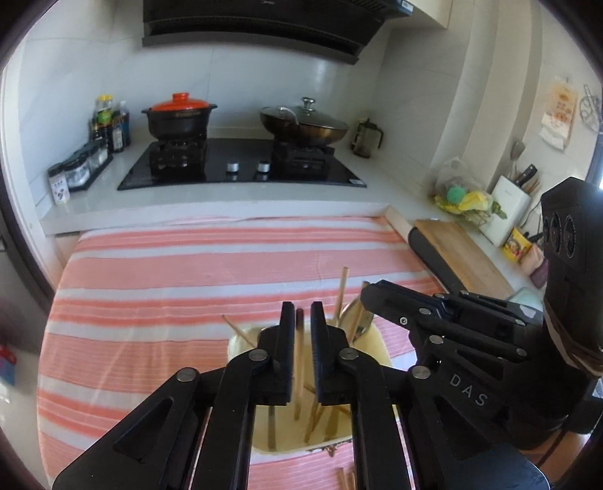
1. is the cream utensil holder at pixel (378,341) more distant from the lens than the lidded wok at pixel (303,122)
Format: JSON
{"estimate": false}
2. is the hob at pixel (241,166) more distant from the lens than the wooden cutting board at pixel (463,252)
Format: JSON
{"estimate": true}
3. is point (429,102) more distant from the lens than the clay pot at pixel (179,117)
Format: JSON
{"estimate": true}
